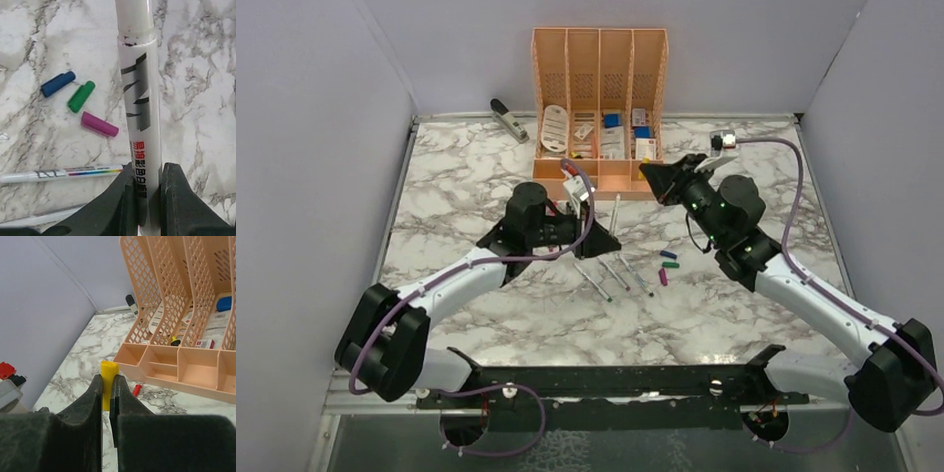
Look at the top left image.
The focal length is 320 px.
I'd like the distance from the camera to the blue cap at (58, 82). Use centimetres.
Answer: ~35 cm
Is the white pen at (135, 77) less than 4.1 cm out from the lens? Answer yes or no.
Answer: no
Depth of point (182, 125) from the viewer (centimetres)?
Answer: ~41 cm
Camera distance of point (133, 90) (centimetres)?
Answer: ~9 cm
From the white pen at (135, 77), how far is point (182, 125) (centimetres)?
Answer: ~33 cm
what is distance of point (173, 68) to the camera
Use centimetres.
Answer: ~44 cm
